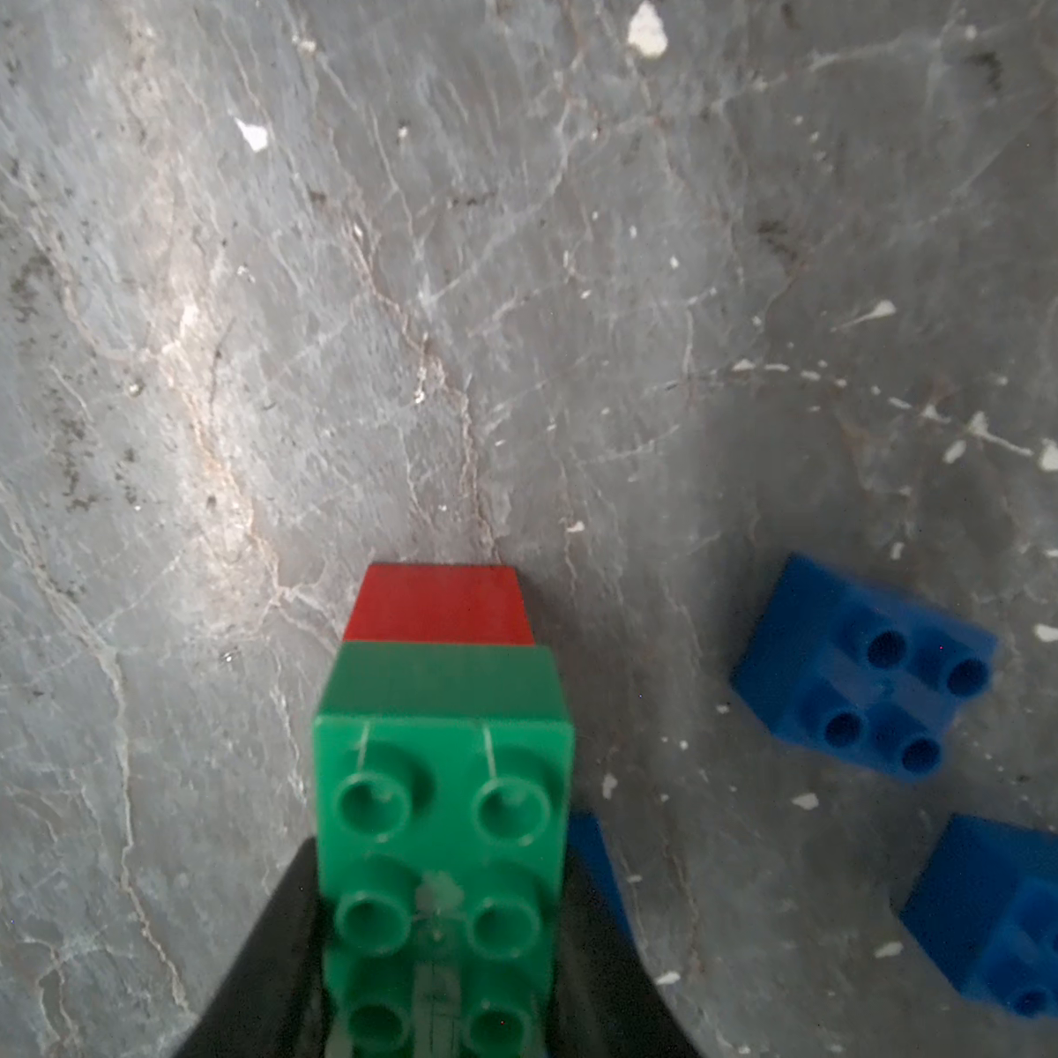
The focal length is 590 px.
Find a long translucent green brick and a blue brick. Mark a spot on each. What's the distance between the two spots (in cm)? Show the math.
Long translucent green brick: pixel (442, 725), depth ~ 7.0 cm
Blue brick: pixel (1035, 927), depth ~ 12.5 cm
Offset across the image ~ 13.7 cm
Depth offset = 12.5 - 7.0 = 5.5 cm
Distance = sqrt(offset across the image**2 + depth offset**2) = sqrt(13.7**2 + 5.5**2) = 14.8 cm
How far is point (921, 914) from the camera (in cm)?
14.5
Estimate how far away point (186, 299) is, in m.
0.12
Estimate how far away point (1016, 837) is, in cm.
13.8
